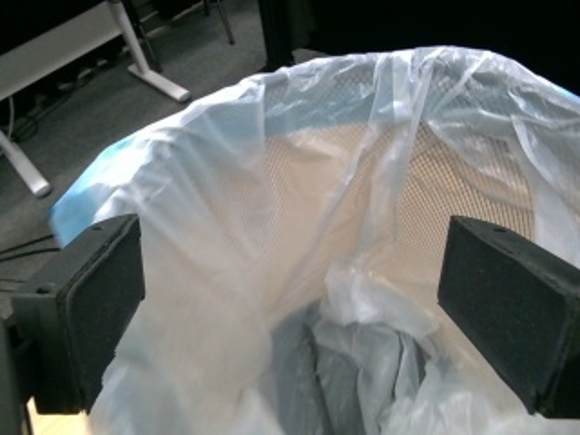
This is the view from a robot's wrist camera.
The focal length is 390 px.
### How much depth separates the point at 544,212 from the pale blue bag near 381,153, in cm? A rough figure will do.
4 cm.

### How much depth separates the point at 555,142 from the point at 24,66, in cm? A rough figure will do.
140 cm.

### How much depth separates the point at 434,178 from the point at 87,86, in cm? A rough figure will do.
177 cm.

### depth from camera for the point at 376,104
[cm] A rough figure will do.
24 cm.

